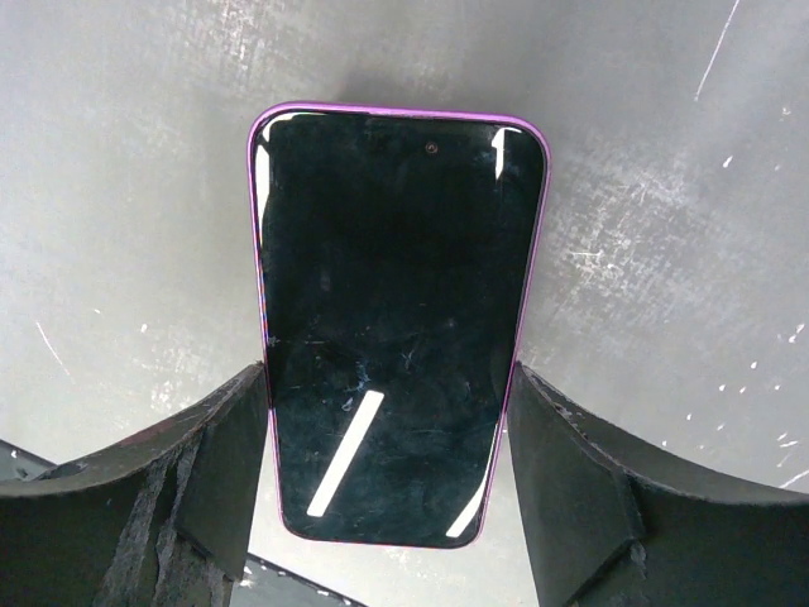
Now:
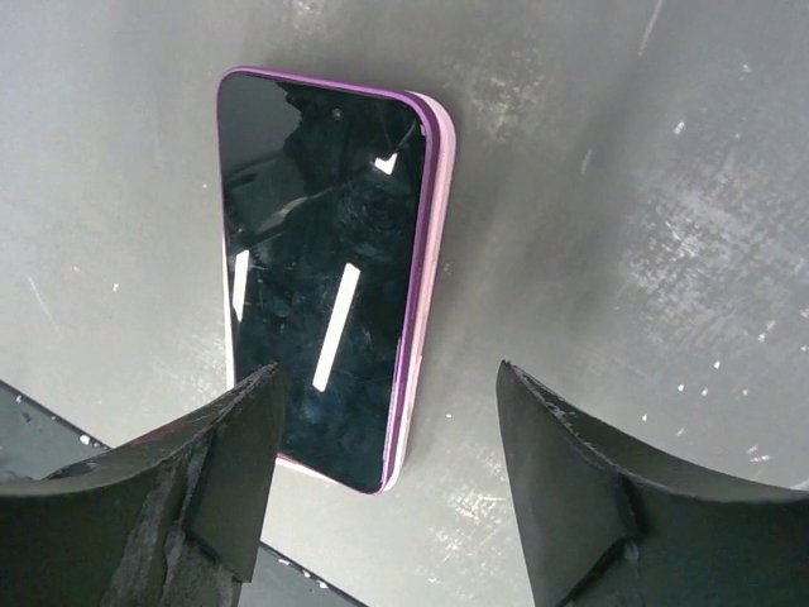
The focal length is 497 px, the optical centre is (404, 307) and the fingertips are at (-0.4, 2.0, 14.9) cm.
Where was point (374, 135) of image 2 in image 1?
[479, 168]
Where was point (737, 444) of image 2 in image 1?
[769, 433]
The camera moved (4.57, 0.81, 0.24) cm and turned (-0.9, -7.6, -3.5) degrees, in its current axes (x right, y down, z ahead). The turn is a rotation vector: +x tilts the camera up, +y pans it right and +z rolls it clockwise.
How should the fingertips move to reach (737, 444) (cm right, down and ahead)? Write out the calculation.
Match in image 1: (769, 433)
Lens distortion: small
Corrected for the turn = (769, 433) rotated by (0.9, 7.6, 3.5) degrees = (870, 466)
Disparity in x = 870 − 737 = 133 px
Pixels from centre = 870 − 404 = 466 px
Depth = (focal length × move right − pixels from centre × move ahead) / disparity = (497 × 4.57 − 466 × 0.24) / 133 = (2271.29 − 111.84) / 133 = 2159.45 / 133 = 16.2 cm
Right of the camera = (x − centre x) × depth / focal length = (737 − 404) × 16.2 / 497 = 10.9 cm
Down from the camera = (y − centre y) × depth / focal length = (444 − 307) × 16.2 / 497 = 4.5 cm
Offset = (right, down, depth) − fingertips = (10.9, 4.5, 16.2) − (-0.4, 2.0, 14.9) = (11.3, 2.5, 1.3) cm
Between the fingers? no
